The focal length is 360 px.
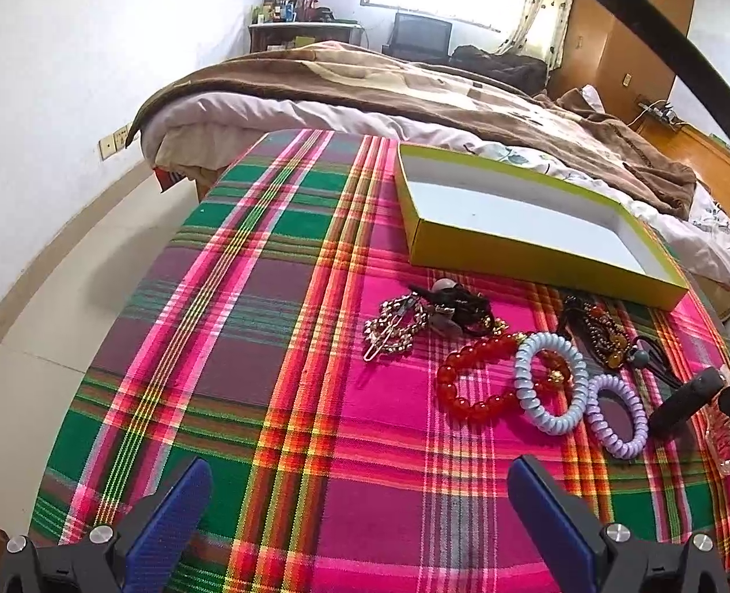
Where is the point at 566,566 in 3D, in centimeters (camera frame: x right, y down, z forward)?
(5.1, 6.4, 5.8)

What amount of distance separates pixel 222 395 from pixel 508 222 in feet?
0.873

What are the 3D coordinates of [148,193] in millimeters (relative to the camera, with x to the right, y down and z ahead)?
(-915, -480, 1274)

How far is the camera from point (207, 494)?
0.314 ft

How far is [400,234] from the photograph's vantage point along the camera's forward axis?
0.839ft

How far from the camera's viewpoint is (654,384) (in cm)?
18.6

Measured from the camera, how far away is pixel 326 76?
819mm

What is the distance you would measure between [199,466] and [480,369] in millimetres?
141

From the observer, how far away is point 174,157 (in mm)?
659

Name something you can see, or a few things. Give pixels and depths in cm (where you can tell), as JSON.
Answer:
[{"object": "blue coil tie", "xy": [550, 389]}, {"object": "shallow yellow box", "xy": [527, 250], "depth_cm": 21.6}, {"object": "red bead bracelet", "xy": [472, 383]}, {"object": "purple coil tie", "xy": [619, 418]}, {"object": "silver chain", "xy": [394, 328]}, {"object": "white wall", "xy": [20, 153]}]

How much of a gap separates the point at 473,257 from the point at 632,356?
135 mm

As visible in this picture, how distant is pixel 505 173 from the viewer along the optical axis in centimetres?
33.2

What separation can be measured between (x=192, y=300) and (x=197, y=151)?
0.630 m

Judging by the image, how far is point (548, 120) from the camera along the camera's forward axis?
116.7 centimetres

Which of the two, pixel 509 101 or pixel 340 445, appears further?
pixel 509 101

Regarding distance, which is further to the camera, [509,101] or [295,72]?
[509,101]

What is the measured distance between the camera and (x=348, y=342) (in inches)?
6.96

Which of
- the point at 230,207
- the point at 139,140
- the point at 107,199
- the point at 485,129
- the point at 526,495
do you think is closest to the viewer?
the point at 526,495
